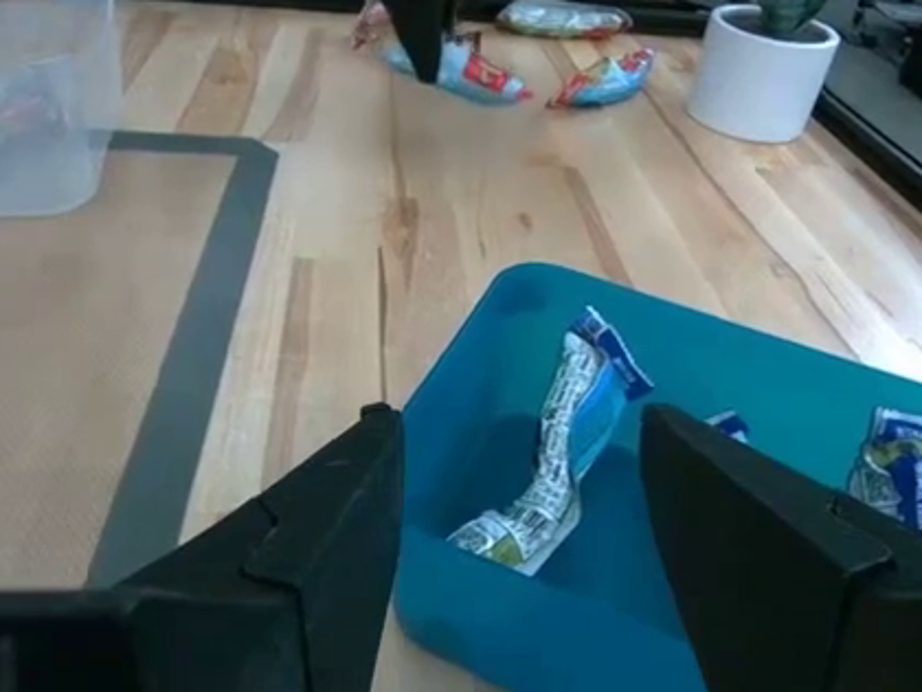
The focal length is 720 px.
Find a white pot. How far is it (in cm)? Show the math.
Position in the image: (760, 82)
Edges: (700, 59), (819, 90)
Apparent span = √((819 − 700)² + (90 − 59)²) = 123 px
Real span ≈ 8.9 cm
Distance from the camera = focal length × real span ÷ apparent span = 720 × 8.9 ÷ 123 = 52.1 cm
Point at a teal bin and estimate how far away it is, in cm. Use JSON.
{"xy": [569, 633], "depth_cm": 17.5}
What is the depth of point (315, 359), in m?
0.308
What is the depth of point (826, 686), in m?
0.062
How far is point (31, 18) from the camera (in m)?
0.572
